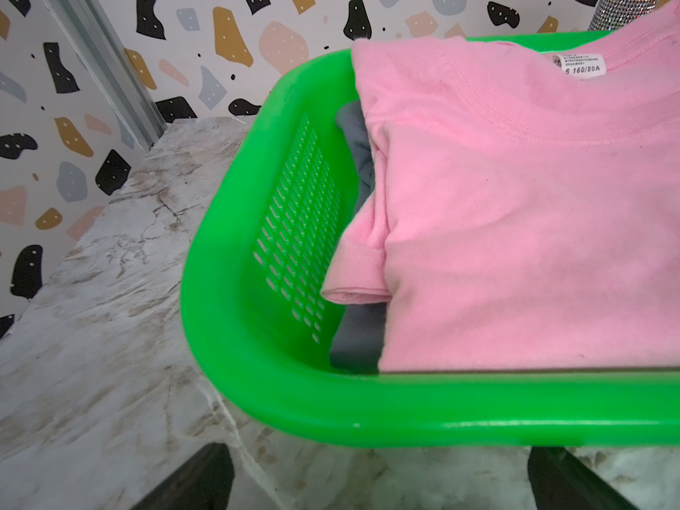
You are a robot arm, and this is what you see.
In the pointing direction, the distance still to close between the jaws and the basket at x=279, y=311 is 56 mm.
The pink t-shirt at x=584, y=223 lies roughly 123 mm from the fingertips.
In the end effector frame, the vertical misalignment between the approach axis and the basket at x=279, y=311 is 13 mm up.
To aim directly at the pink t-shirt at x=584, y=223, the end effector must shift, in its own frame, up.
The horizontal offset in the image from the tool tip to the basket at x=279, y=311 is 47 mm to the left.
